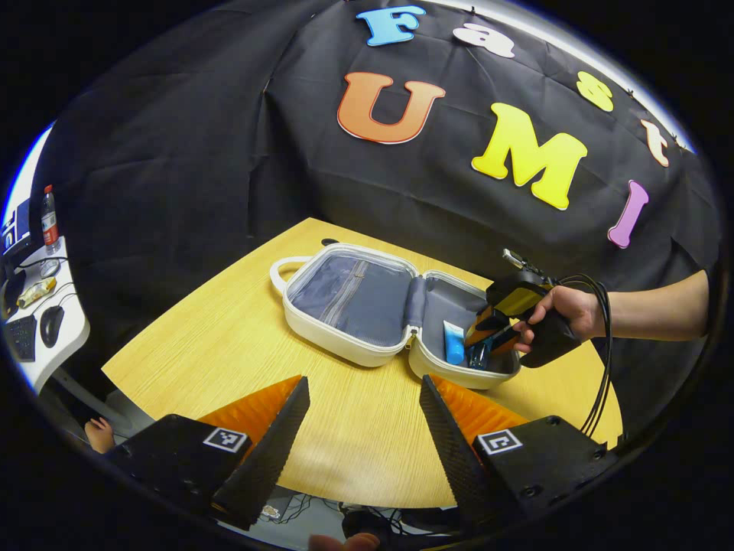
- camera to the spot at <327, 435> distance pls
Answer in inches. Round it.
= 9
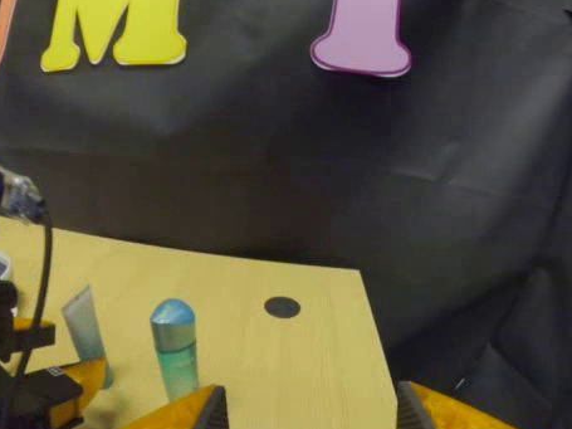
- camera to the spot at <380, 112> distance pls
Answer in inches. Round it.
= 26
